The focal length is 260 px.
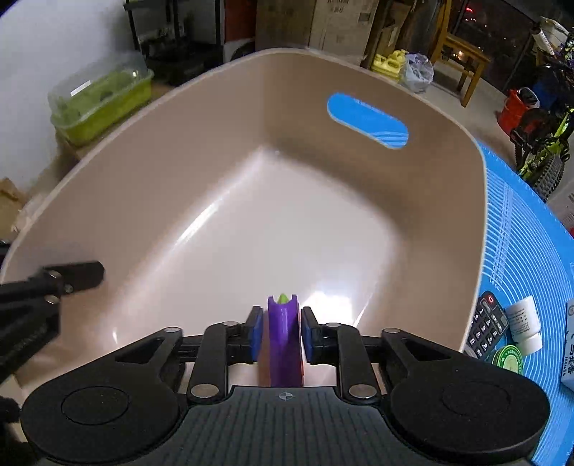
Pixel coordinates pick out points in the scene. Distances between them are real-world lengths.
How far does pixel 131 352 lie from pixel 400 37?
1.846 m

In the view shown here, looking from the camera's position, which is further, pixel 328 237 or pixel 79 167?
pixel 328 237

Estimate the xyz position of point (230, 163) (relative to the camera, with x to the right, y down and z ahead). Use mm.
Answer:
(-53, -84, 241)

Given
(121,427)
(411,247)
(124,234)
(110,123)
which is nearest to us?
(121,427)

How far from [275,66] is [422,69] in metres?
1.628

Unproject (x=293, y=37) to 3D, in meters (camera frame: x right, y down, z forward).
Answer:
(0.027, -0.689, 0.653)

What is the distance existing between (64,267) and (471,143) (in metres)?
0.297

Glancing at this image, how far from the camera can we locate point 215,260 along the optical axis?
224mm

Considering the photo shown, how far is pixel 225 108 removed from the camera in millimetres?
189

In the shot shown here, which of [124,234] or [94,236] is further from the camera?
[124,234]

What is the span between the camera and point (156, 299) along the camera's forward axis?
0.201 meters

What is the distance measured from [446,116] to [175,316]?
0.276m

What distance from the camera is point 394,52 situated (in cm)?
111.6

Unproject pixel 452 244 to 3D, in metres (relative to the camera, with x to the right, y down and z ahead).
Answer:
(0.111, -0.005, 0.154)

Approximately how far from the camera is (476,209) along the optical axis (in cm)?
13.8

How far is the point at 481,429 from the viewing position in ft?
0.114

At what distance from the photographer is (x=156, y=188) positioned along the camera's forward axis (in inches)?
6.86

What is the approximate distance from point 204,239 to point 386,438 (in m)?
0.216

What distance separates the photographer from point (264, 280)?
0.721ft

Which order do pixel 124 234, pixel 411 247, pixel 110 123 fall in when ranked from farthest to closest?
pixel 110 123, pixel 411 247, pixel 124 234

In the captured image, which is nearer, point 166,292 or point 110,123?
point 166,292

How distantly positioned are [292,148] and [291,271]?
0.139 meters

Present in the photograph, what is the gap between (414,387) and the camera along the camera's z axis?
5.4 cm
